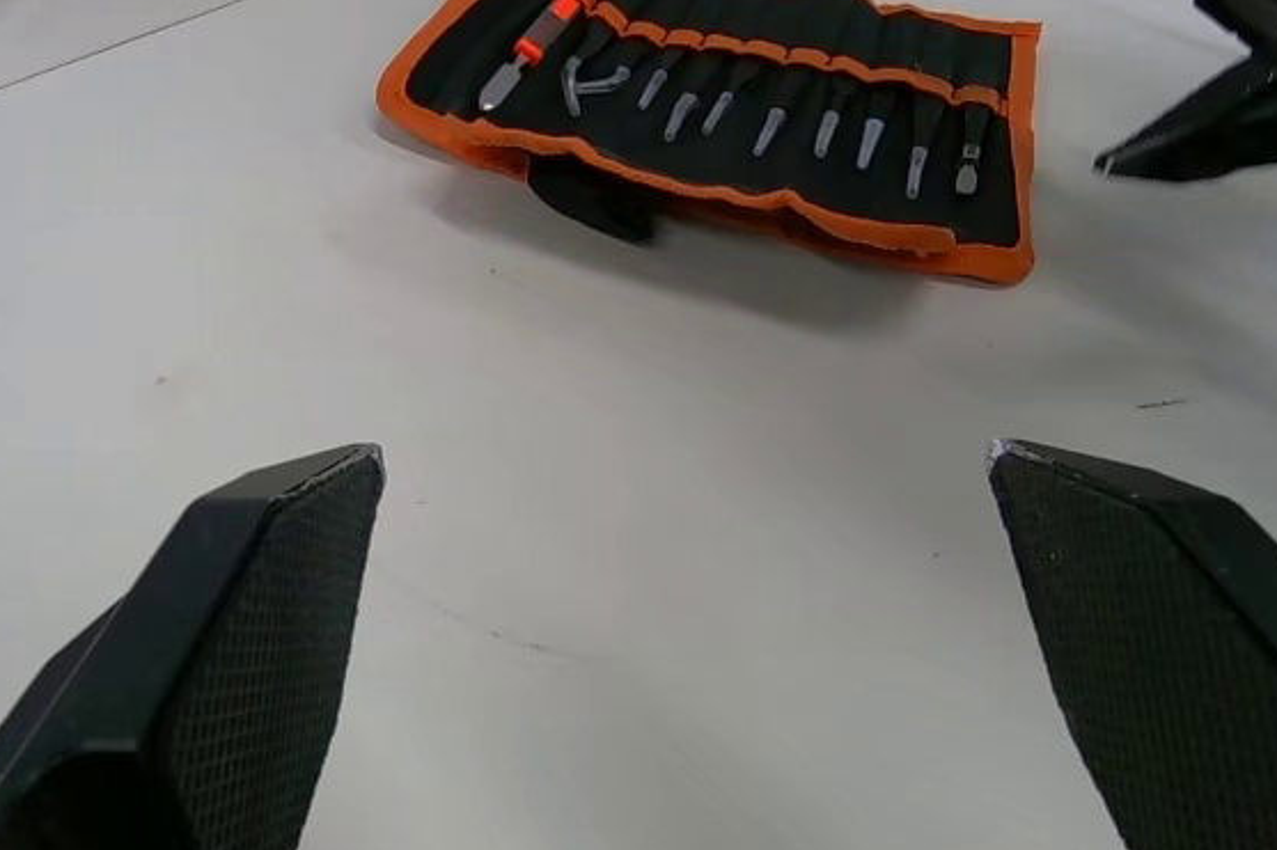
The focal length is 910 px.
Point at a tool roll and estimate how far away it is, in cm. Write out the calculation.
Pixel: (636, 81)
Opposite edges: (450, 0), (1028, 200)
Size in the image = sqrt((1028 - 450)^2 + (200 - 0)^2) = 612 px
Actual size: about 20.6 cm
Distance = focal length * actual size / size in the image = 910 * 20.6 / 612 = 30.6 cm
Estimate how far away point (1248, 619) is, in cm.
6.3
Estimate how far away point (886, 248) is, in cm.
27.4
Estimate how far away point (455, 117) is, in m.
0.281
